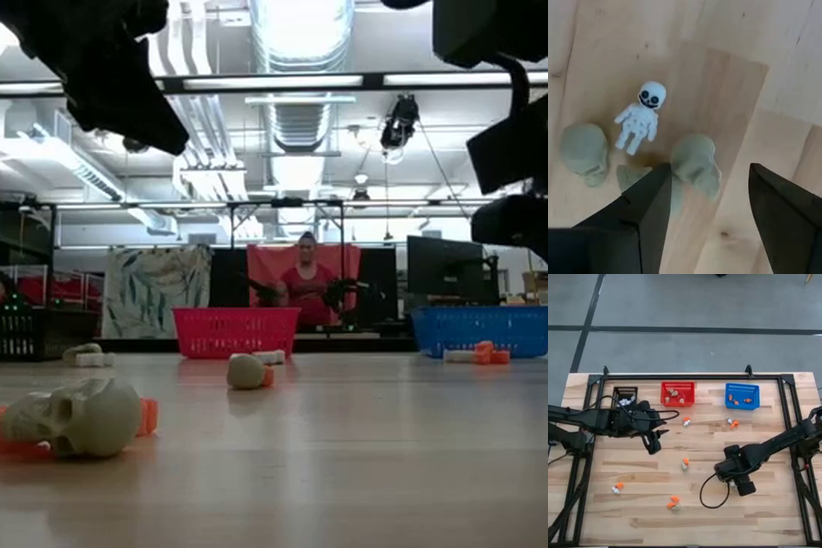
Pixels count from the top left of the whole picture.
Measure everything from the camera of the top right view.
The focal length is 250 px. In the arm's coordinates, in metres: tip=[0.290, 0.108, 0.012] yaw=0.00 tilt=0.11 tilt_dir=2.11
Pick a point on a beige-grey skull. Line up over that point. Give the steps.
Beige-grey skull: at (585, 156)
Going straight down, the gripper lands at: (715, 175)
Error right in the picture ≈ -0.057 m
Error up in the picture ≈ 0.010 m
Picture right, in the arm's axes = (cos(yaw), sin(yaw)) = (cos(0.00), sin(0.00)) = (1.000, 0.000)
Picture up, in the arm's axes = (-sin(yaw), cos(yaw)) = (0.000, 1.000)
Move = error right × picture right + error up × picture up = -0.057 × (1.000, 0.000) + 0.010 × (0.000, 1.000) = (-0.057, 0.010) m
Goal = tip + move = (0.290, 0.108) + (-0.057, 0.010) = (0.233, 0.118) m
Length of the move = √((-0.057)² + 0.010²) = 0.058 m
Lined up before moving (within 0.02 m)? 0.058 ≥ 0.02, so no
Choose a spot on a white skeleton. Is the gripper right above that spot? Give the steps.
White skeleton: at (640, 113)
Going straight down, the gripper lands at: (715, 175)
Error right in the picture ≈ -0.033 m
Error up in the picture ≈ 0.028 m
Picture right, in the arm's axes = (cos(yaw), sin(yaw)) = (cos(0.00), sin(0.00)) = (1.000, 0.000)
Picture up, in the arm's axes = (-sin(yaw), cos(yaw)) = (0.000, 1.000)
Move = error right × picture right + error up × picture up = -0.033 × (1.000, 0.000) + 0.028 × (0.000, 1.000) = (-0.033, 0.028) m
Goal = tip + move = (0.290, 0.108) + (-0.033, 0.028) = (0.257, 0.136) m
Length of the move = √((-0.033)² + 0.028²) = 0.043 m
Lined up (within 0.02 m)? 0.043 ≥ 0.02, so no
